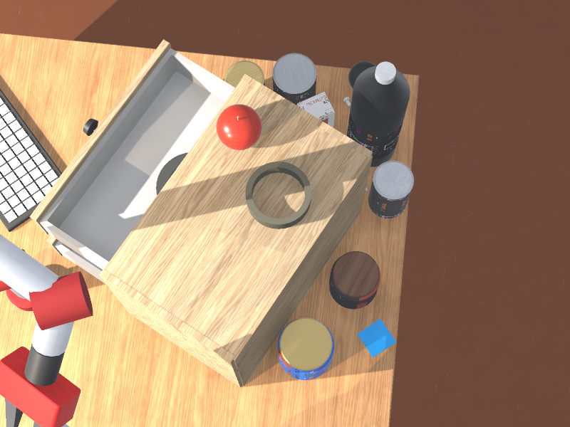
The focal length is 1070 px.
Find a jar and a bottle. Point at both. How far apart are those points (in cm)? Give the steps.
Jar: pixel (354, 280), depth ≈ 169.9 cm
Bottle: pixel (378, 110), depth ≈ 161.8 cm
Gap across the image ≈ 26.4 cm
Depth gap = 169.9 − 161.8 = 8.1 cm
Distance = √(gap across the image² + depth gap²) = √(26.4² + 8.1²) = 27.6 cm
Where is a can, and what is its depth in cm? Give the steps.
Position in the image: (390, 189)
Opposite edges: (372, 183), (409, 195)
Size in pixels = √((409 − 372)² + (195 − 183)²) = 39 px
Actual size ≈ 6.3 cm
Depth = focal length × actual size ÷ size in pixels = 1070 × 6.3 ÷ 39 = 172.8 cm
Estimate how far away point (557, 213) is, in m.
2.751
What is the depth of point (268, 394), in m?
1.744
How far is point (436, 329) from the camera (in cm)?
266.9
